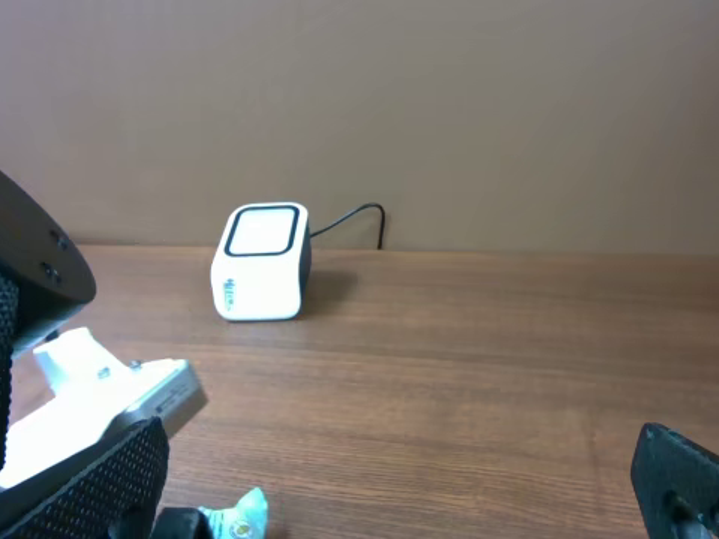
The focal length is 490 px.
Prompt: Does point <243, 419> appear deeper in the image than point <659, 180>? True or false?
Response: False

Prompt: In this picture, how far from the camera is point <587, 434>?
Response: 32 centimetres

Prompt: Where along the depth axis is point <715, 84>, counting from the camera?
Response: 47 centimetres

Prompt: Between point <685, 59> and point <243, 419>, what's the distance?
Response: 54 centimetres

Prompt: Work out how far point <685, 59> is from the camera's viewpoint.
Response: 47 centimetres

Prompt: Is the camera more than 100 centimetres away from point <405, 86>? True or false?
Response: False

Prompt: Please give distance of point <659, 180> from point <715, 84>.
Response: 11 centimetres

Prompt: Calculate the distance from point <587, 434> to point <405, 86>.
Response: 41 centimetres

